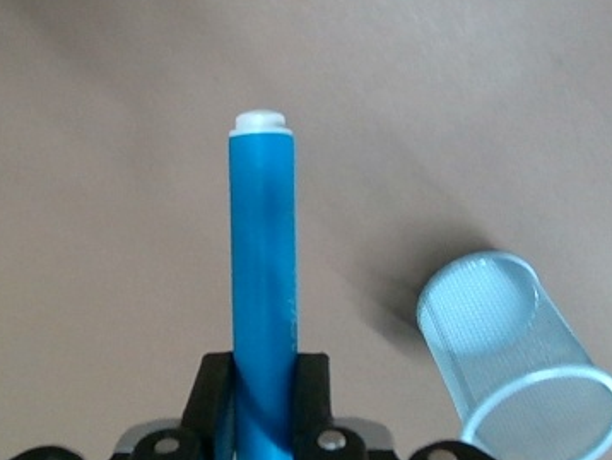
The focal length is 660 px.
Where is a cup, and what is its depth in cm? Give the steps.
Location: (518, 370)
Edges: (456, 411), (568, 327)
Size in the image = √((568 - 456)² + (411 - 327)²) = 140 px
Actual size ≈ 7.5 cm
Distance = focal length · actual size / size in the image = 660 · 7.5 / 140 = 35.4 cm
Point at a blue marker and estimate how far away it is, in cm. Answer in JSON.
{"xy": [265, 267], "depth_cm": 14.7}
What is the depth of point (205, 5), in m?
0.311
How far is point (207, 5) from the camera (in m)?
0.311
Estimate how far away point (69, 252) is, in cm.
36.2
